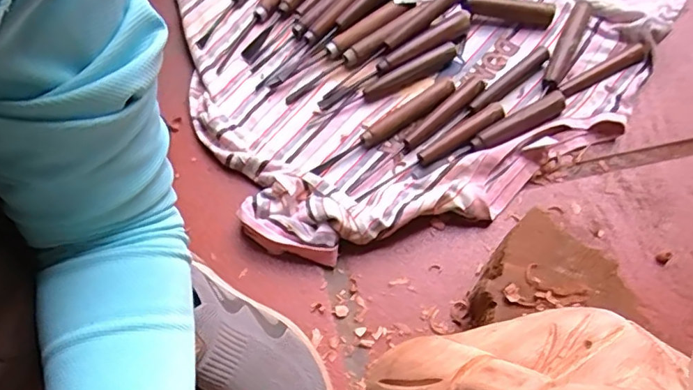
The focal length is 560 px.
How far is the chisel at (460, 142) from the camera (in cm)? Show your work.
Endpoints: (361, 201), (495, 105)
True size ≈ 16.7 cm
Apparent size = √((495 − 361)² + (201 − 105)²) = 165 px
Distance from the camera = focal length × true size ÷ apparent size = 560 × 16.7 ÷ 165 = 56.7 cm
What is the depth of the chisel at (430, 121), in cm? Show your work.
Endpoints: (346, 187), (482, 89)
True size ≈ 17.4 cm
Apparent size = √((482 − 346)² + (187 − 89)²) = 168 px
Distance from the camera = focal length × true size ÷ apparent size = 560 × 17.4 ÷ 168 = 58.0 cm
